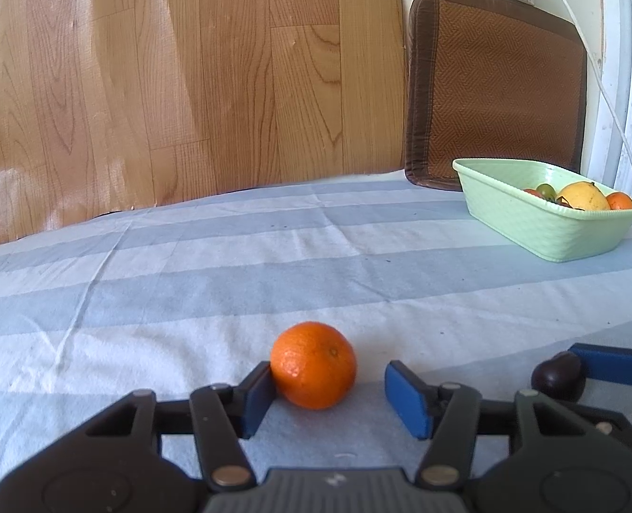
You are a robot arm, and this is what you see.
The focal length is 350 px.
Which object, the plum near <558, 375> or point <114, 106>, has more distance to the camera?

point <114, 106>

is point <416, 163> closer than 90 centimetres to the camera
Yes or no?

yes

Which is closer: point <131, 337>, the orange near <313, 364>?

orange near <313, 364>

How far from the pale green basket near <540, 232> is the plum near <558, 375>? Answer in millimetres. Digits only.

162

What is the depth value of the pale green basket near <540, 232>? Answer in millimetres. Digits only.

247

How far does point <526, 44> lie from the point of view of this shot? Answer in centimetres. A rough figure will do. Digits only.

41

